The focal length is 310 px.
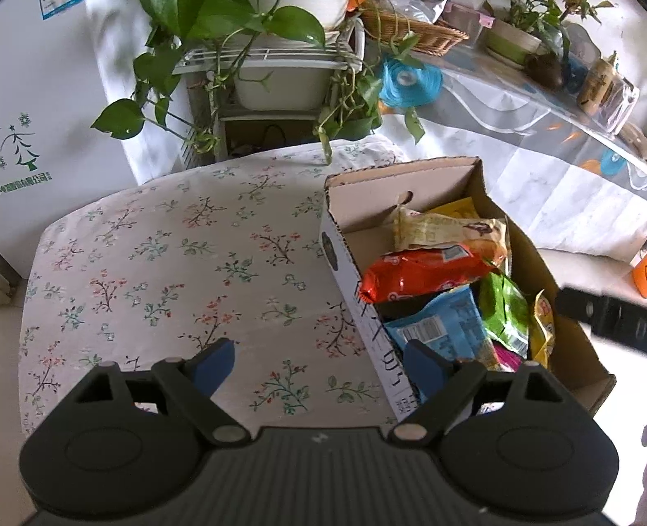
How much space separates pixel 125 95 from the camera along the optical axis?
279mm

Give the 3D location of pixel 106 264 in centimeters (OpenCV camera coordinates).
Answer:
(-24.9, 0.0, 29.0)

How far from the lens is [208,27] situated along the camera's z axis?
0.645 feet

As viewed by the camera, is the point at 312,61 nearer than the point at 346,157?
Yes

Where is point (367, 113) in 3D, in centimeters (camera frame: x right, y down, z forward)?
(5.7, -19.7, 36.8)

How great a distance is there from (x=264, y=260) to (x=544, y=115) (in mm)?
545

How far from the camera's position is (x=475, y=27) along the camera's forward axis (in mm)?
471

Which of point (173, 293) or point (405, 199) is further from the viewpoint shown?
point (405, 199)

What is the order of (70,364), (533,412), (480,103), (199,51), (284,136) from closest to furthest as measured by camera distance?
1. (533,412)
2. (70,364)
3. (199,51)
4. (480,103)
5. (284,136)

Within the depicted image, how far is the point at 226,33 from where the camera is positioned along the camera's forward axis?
212mm

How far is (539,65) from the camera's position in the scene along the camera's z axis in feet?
1.562

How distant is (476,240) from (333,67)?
0.788 feet

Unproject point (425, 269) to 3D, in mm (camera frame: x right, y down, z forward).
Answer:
(68, 4, 198)

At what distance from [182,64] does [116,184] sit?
0.190 meters

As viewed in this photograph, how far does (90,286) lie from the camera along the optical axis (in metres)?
0.271

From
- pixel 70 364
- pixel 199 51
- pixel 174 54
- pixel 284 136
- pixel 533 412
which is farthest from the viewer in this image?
pixel 284 136

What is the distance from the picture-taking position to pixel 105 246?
305mm

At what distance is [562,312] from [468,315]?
6.9 centimetres

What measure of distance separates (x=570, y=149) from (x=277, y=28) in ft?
1.991

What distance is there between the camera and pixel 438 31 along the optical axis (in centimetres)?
36.3

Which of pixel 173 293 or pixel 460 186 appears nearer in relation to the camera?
pixel 173 293

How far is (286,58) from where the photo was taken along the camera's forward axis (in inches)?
11.51

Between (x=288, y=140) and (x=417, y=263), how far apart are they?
70.0cm
